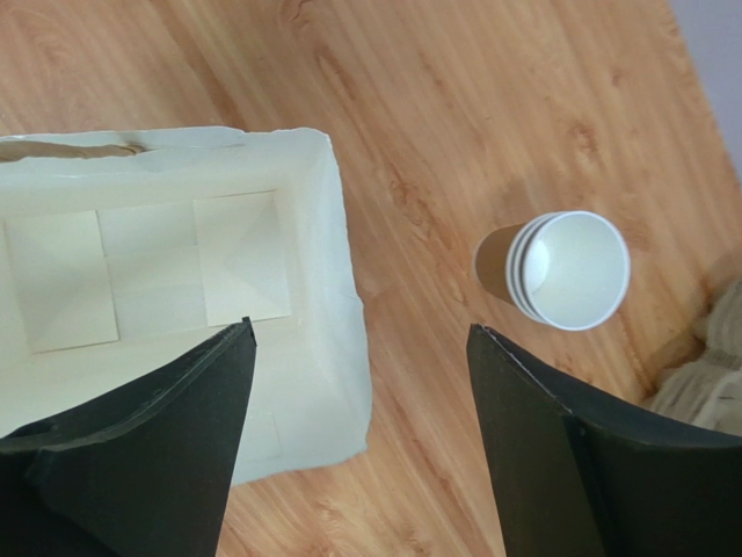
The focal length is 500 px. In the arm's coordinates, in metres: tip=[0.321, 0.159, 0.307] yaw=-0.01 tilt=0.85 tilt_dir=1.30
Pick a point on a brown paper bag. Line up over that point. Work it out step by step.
Brown paper bag: pixel (343, 273)
Spot straight below the gripper: (342, 321)
Error right in the image: about 0.000 m
Error up in the image: about 0.017 m
Image right, in the arm's axes = (cos(yaw), sin(yaw)) = (cos(-0.01), sin(-0.01)) = (1.000, -0.010)
Image up, in the arm's axes = (-sin(yaw), cos(yaw)) = (0.010, 1.000)
Move = error right * image right + error up * image up = 0.000 * (1.000, -0.010) + 0.017 * (0.010, 1.000) = (0.000, 0.017) m
Goal = tip + move = (0.321, 0.159) + (0.000, 0.017) = (0.321, 0.176) m
Length of the move = sqrt(0.000^2 + 0.017^2) = 0.017 m
Lined up already (within 0.02 m)? 0.017 < 0.02, so yes
